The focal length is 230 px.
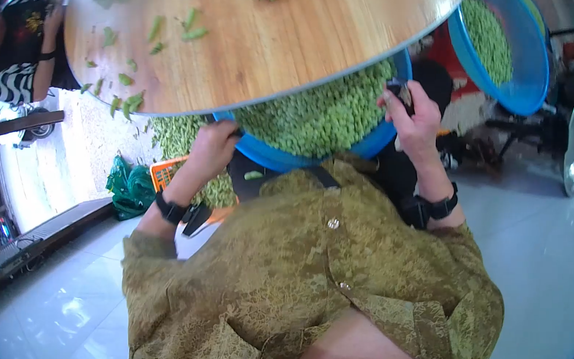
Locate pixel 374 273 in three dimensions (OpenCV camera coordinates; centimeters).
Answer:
(7.9, 8.6, 18.2)

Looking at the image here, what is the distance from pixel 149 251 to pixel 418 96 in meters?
0.45

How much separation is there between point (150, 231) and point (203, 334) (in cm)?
22.4

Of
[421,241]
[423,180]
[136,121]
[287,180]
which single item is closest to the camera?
[421,241]

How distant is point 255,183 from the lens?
519mm

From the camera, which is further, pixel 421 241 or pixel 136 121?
pixel 136 121

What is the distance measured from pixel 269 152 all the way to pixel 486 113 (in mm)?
1207

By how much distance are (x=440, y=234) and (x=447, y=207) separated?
0.05 meters

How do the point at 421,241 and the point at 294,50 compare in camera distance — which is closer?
the point at 421,241

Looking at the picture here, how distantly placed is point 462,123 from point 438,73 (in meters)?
0.74

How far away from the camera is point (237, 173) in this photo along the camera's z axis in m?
0.52

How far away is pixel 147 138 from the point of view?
46.43 inches

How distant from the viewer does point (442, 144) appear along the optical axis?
2.879ft

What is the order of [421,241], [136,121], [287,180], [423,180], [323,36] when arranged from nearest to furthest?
[421,241] → [323,36] → [423,180] → [287,180] → [136,121]

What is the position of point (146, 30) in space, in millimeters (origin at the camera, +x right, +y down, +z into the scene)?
(-252, -263, 276)

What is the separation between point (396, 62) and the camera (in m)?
0.38

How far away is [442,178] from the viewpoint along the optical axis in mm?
281

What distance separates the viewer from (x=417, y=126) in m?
0.24

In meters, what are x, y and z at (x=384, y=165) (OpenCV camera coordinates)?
(0.216, -0.029, 0.463)

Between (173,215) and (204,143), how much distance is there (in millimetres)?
127

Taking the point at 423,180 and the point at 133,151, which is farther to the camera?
the point at 133,151

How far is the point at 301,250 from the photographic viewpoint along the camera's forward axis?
0.21m

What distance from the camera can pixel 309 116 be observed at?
0.45 m
